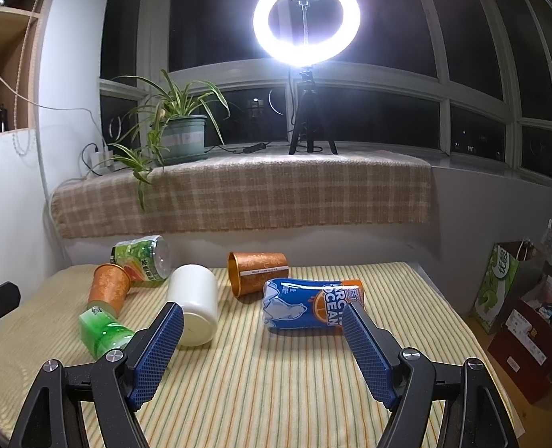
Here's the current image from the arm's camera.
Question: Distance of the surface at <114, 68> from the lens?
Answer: 847 millimeters

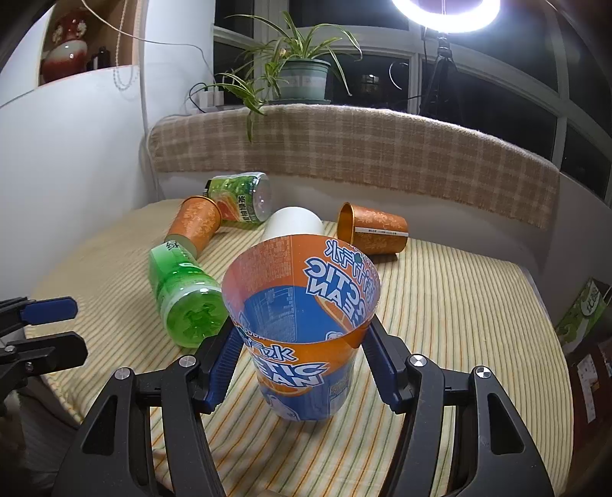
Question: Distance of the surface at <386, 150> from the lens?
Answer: 331 millimeters

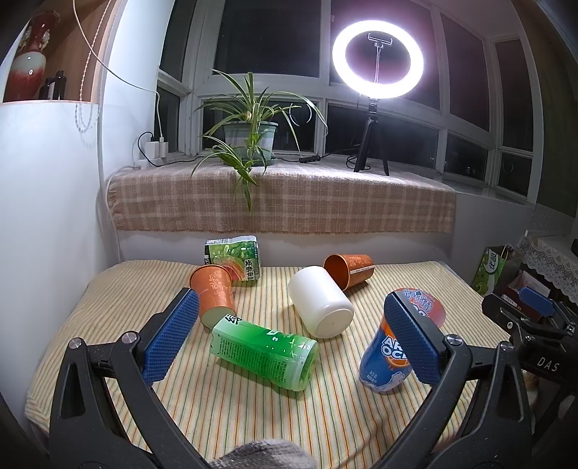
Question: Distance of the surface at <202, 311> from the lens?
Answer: 269 millimeters

